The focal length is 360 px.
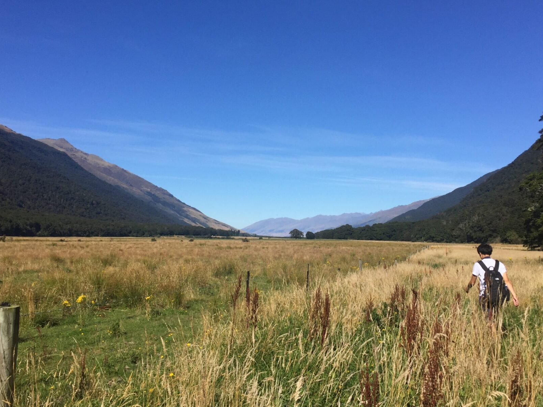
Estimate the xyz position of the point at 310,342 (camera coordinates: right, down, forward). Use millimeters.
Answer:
(481, 1697, 4328)

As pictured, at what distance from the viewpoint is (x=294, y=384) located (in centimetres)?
321

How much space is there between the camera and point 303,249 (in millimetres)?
33729

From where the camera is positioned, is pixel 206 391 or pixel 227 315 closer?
pixel 206 391

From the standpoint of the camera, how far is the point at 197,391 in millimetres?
2903

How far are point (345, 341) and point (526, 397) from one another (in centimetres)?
212

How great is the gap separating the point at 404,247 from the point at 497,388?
47668 mm

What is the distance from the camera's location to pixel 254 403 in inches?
106

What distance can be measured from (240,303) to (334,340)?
2.95 meters

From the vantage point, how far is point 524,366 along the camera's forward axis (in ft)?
10.5

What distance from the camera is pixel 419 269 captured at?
45.2 ft

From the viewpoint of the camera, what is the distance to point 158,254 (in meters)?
22.3

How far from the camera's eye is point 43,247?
88.1 feet

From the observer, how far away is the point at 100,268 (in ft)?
37.1

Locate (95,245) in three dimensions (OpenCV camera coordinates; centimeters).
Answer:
(-1693, 404, 3469)

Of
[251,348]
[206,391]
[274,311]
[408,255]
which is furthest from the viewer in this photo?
[408,255]

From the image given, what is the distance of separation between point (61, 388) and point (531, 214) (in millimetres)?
30090

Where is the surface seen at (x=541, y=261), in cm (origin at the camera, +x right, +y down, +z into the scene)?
(1507, 324, 1952)

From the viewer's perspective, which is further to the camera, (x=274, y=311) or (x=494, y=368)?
(x=274, y=311)

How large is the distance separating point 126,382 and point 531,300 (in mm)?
8266

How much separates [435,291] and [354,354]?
5562 mm

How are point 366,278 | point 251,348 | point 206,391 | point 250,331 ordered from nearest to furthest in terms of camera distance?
1. point 206,391
2. point 251,348
3. point 250,331
4. point 366,278

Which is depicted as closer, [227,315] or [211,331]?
[211,331]
